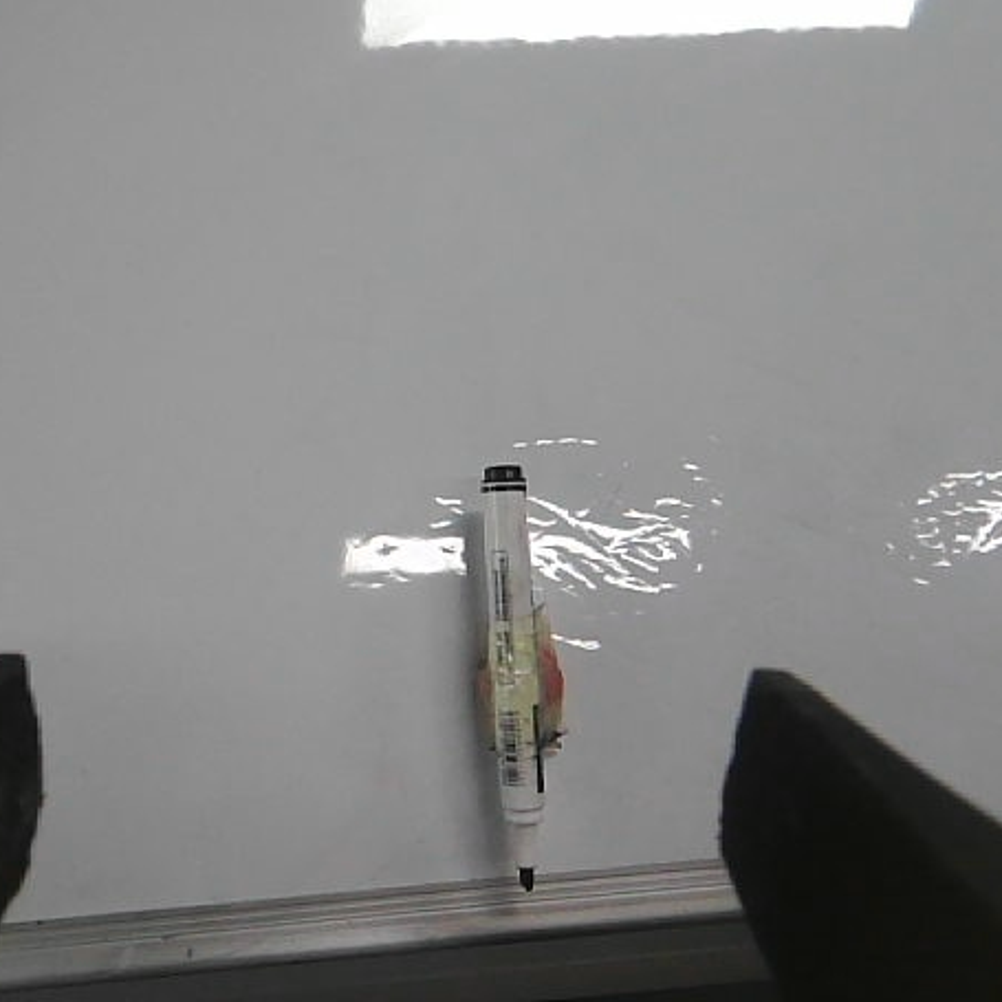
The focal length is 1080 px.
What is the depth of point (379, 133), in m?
0.415
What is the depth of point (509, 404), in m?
0.400
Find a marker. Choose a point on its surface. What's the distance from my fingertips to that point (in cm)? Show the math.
Where the fingertips would meet: pixel (387, 737), depth ~ 11.6 cm
Marker: pixel (514, 672), depth ~ 35.7 cm
Ahead = object depth - fingertip depth = 35.7 - 11.6 = 24.1 cm
Right of the fingertips ~ 4.1 cm
Down from the fingertips ~ 4.7 cm
Distance = sqrt(ahead**2 + right**2 + down**2) = sqrt(24.1**2 + 4.1**2 + 4.7**2) = 24.9 cm
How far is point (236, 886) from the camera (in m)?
0.361
